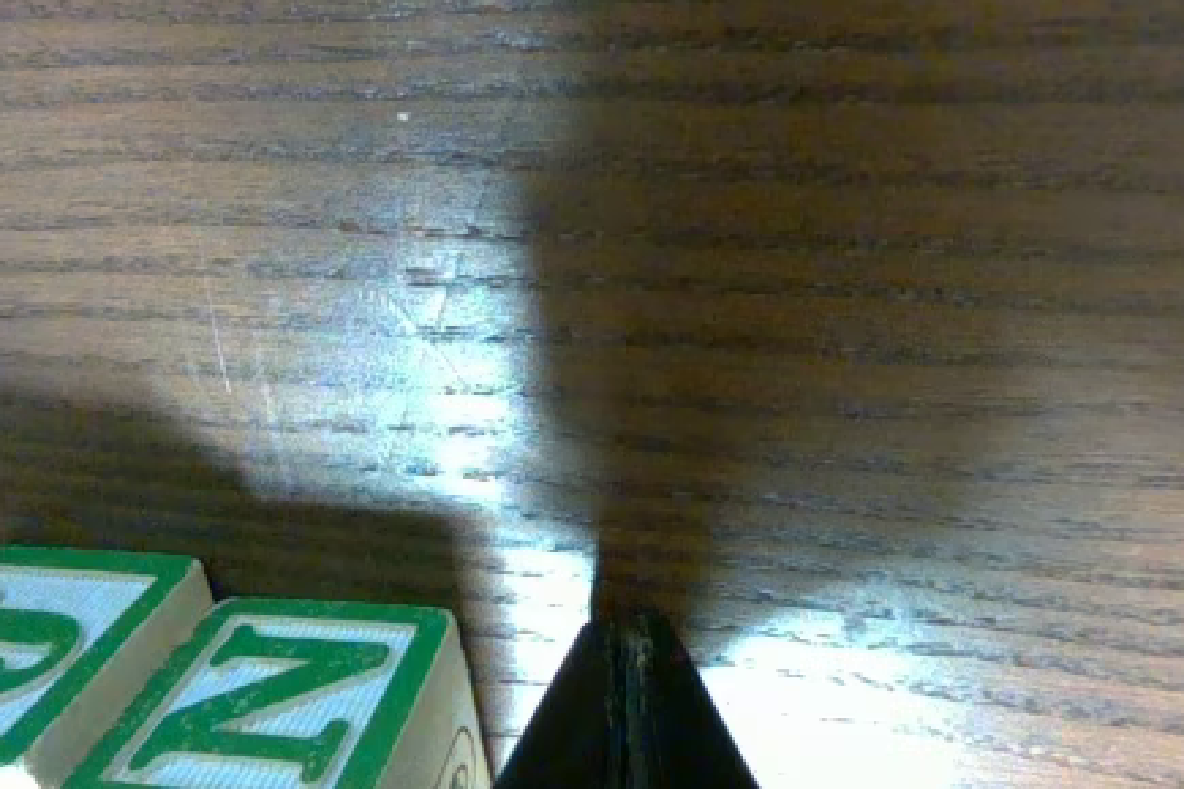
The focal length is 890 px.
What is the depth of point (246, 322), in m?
0.084
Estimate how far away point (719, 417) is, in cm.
8.1
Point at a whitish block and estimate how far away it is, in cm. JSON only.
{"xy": [289, 754], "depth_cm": 7.9}
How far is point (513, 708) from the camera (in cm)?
10.1
